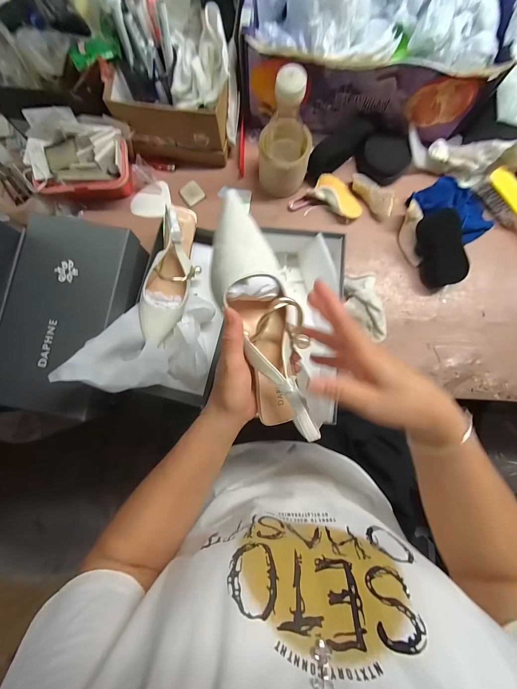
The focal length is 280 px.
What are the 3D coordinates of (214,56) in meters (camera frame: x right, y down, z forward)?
(-0.069, -0.449, 0.434)

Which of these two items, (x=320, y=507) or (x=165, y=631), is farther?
(x=320, y=507)

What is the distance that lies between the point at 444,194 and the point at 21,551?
1867mm

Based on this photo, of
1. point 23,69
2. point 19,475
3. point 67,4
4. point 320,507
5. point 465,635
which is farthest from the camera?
point 19,475

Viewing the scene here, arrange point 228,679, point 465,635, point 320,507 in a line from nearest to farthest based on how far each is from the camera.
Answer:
point 228,679
point 465,635
point 320,507

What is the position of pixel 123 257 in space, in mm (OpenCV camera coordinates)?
(-212, -136, 436)

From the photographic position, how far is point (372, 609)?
19.0 centimetres

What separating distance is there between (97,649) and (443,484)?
0.981 ft

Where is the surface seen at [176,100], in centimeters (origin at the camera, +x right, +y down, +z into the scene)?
(-14.1, -42.0, 47.9)

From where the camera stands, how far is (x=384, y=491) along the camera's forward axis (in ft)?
1.47

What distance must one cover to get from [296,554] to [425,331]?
439 mm

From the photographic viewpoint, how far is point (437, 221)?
478 millimetres

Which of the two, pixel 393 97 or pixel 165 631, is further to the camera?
pixel 393 97

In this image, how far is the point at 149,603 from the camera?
21.9 cm

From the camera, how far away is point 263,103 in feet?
1.61

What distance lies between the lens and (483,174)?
0.51 meters

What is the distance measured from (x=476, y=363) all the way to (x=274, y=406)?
0.42 metres

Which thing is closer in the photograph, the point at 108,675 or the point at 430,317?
the point at 108,675

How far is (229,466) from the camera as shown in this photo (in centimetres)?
41.5

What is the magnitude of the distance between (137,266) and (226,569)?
1.441 ft

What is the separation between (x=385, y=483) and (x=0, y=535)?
152.4 centimetres

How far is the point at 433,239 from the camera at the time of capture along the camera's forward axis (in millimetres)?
487

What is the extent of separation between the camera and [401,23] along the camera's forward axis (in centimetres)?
43.1
